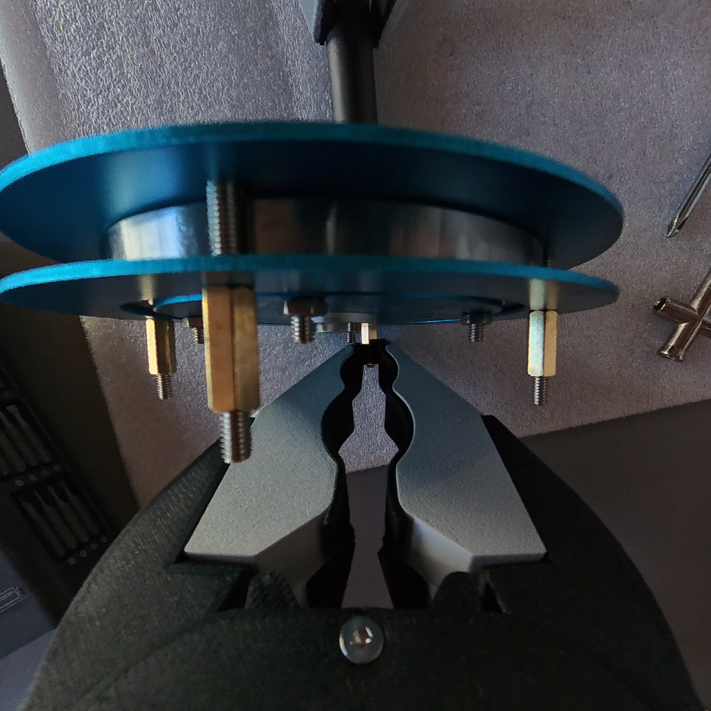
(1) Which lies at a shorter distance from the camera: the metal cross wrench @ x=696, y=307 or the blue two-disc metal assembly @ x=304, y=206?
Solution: The blue two-disc metal assembly is nearer.
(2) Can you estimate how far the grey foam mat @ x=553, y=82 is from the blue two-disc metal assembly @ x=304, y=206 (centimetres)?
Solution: About 14.7 cm, straight-line.
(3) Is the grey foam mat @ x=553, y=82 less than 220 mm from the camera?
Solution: yes
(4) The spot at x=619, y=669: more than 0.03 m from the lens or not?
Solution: yes
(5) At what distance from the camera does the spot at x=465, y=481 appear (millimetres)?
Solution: Somewhere near 75 mm.
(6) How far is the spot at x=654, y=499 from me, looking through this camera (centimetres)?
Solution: Estimated at 14.7 cm.
